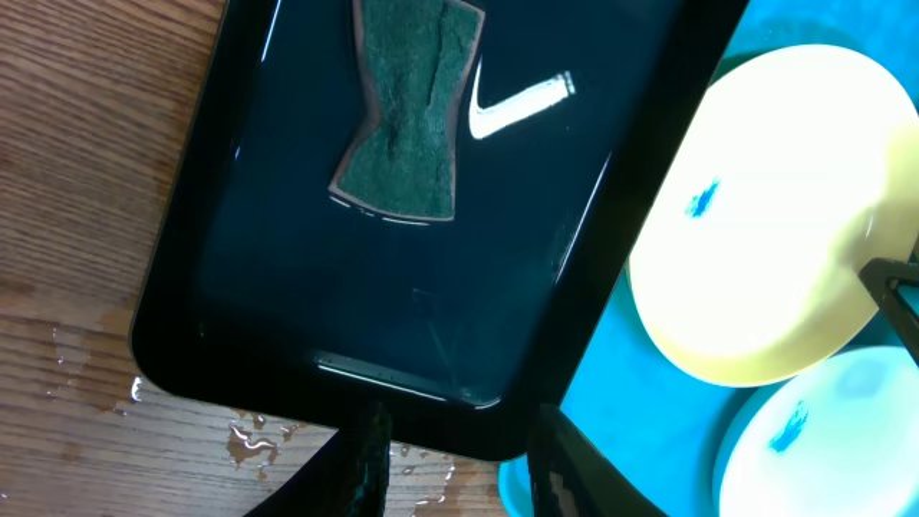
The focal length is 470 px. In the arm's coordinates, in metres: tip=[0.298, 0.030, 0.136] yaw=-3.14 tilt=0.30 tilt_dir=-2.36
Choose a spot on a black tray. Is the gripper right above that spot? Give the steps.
Black tray: pixel (289, 289)
Spot straight below the gripper: (397, 258)
Error right in the image ~ -0.052 m
Error up in the image ~ -0.013 m
Image right, in the arm's axes = (cos(yaw), sin(yaw)) = (cos(-3.14), sin(-3.14)) = (-1.000, -0.002)
Image up, in the arm's axes = (-sin(yaw), cos(yaw)) = (0.002, -1.000)
Move = error right * image right + error up * image up = -0.052 * (-1.000, -0.002) + (-0.013) * (0.002, -1.000) = (0.052, 0.013) m
New position = tip + move = (0.298, 0.030) + (0.052, 0.013) = (0.350, 0.043) m
Distance to move = sqrt(0.052**2 + 0.013**2) = 0.054 m
Lined up (within 0.02 m)? 0.054 >= 0.02, so no
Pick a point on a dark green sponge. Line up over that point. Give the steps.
Dark green sponge: pixel (405, 106)
Spot straight below the gripper: (397, 258)
Error right in the image ~ 0.002 m
Error up in the image ~ 0.070 m
Image right, in the arm's axes = (cos(yaw), sin(yaw)) = (cos(-3.14), sin(-3.14)) = (-1.000, -0.002)
Image up, in the arm's axes = (-sin(yaw), cos(yaw)) = (0.002, -1.000)
Move = error right * image right + error up * image up = 0.002 * (-1.000, -0.002) + 0.070 * (0.002, -1.000) = (-0.002, -0.070) m
New position = tip + move = (0.298, 0.030) + (-0.002, -0.070) = (0.296, -0.040) m
Distance to move = sqrt((-0.002)**2 + (-0.070)**2) = 0.070 m
Already lined up (within 0.02 m)? 0.070 >= 0.02, so no
